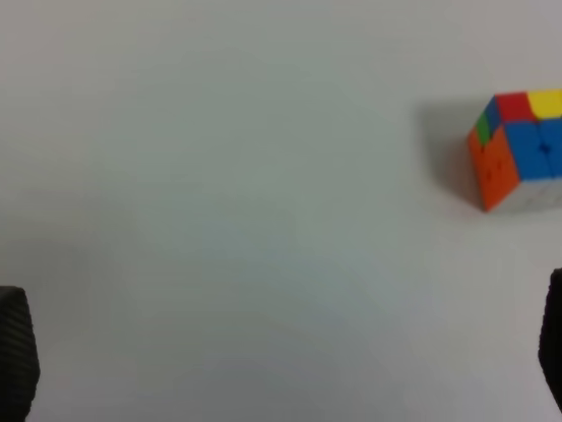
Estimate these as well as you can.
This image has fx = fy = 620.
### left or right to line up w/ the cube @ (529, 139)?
It's right for the cube @ (529, 139).

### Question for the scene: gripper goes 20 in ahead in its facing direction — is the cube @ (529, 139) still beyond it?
No.

